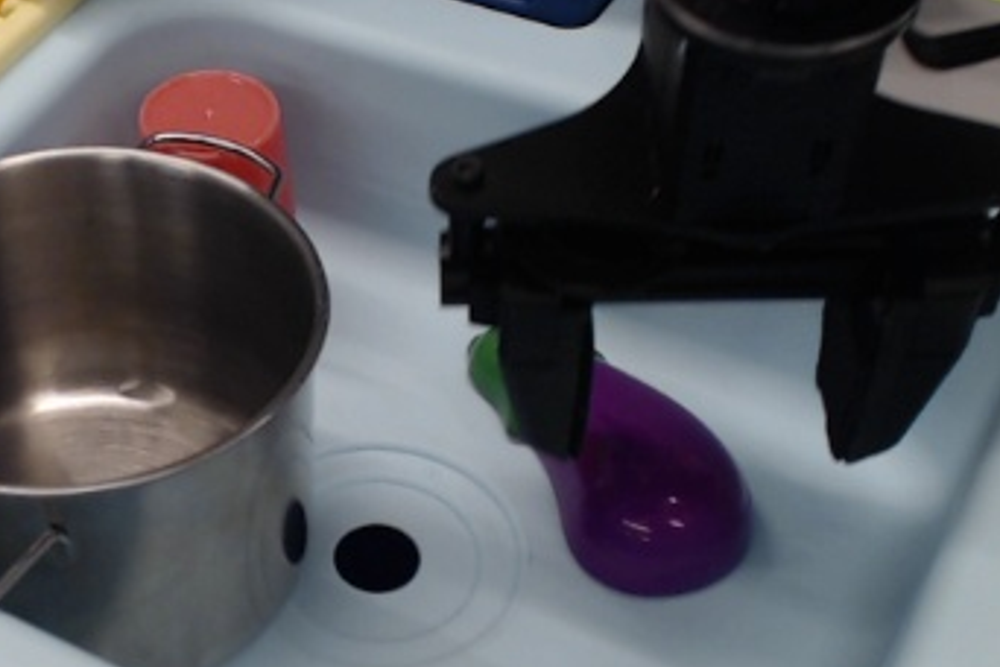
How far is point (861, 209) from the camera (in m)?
0.284
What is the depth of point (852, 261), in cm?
30.1
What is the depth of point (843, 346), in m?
0.334
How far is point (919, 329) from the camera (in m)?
0.299
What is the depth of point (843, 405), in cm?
33.5
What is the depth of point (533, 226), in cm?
30.3
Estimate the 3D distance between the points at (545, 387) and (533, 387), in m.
0.002
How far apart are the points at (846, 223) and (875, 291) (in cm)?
2.7
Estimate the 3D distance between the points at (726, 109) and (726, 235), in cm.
2.6
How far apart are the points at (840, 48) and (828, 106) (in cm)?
2.1
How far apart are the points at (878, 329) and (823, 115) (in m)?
0.057
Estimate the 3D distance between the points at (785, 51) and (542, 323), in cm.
7.2
